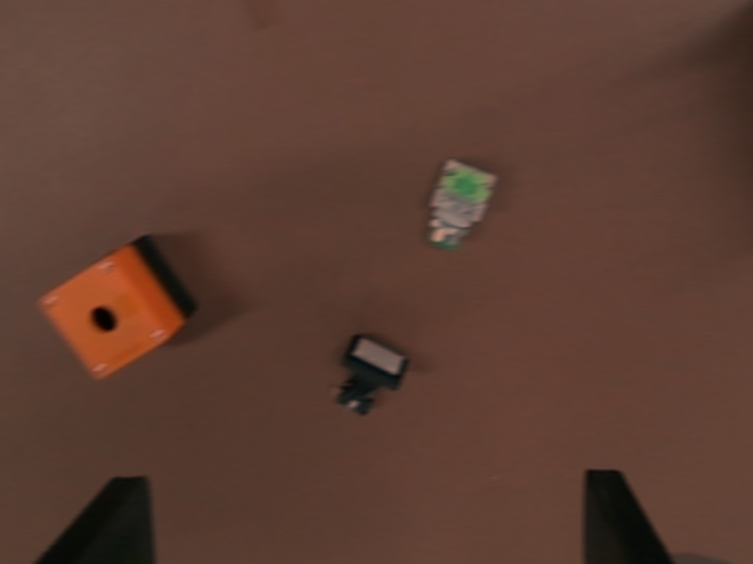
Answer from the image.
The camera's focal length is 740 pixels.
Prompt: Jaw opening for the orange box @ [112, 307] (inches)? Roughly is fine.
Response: Approx. 4 inches

